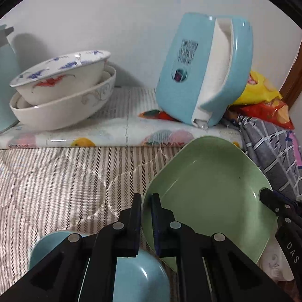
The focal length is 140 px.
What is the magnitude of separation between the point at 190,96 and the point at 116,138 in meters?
0.130

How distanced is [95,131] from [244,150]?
253 mm

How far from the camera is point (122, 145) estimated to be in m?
0.198

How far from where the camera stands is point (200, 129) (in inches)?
8.61

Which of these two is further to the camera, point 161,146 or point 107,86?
point 161,146

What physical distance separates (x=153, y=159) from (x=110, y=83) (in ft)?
0.423

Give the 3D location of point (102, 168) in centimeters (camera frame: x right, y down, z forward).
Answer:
(-6.5, 2.3, 18.5)

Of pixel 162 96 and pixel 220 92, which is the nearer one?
pixel 220 92

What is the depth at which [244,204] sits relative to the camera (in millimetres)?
136

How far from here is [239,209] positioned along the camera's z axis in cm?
13.4

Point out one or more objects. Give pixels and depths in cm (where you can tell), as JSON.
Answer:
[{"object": "light-blue bowl", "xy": [138, 273]}, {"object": "blue kettle", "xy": [194, 69], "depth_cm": 17.9}, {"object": "square pale-green plate", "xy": [206, 185], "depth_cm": 14.3}]

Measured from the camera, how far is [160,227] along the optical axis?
0.244 ft

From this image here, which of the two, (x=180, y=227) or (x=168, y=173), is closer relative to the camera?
(x=180, y=227)

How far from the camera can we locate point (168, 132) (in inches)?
7.99

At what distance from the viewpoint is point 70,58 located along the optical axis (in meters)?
0.224

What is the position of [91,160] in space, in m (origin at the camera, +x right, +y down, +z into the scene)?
(-0.083, 0.013, 0.188)

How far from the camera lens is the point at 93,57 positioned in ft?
0.735

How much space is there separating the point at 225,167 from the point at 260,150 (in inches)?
3.96
